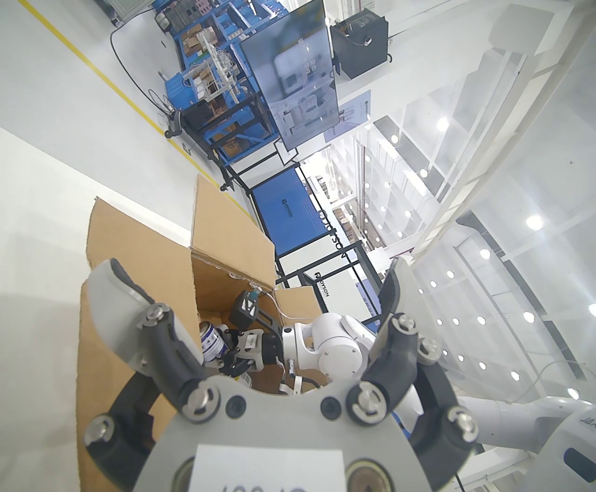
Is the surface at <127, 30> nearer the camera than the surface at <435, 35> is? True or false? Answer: True.
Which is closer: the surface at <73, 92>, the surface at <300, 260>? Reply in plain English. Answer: In the comparison between the surface at <73, 92> and the surface at <300, 260>, the closer to the camera is the surface at <73, 92>.
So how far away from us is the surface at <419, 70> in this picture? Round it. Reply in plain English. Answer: From the lens, the surface at <419, 70> is about 10 ft away.
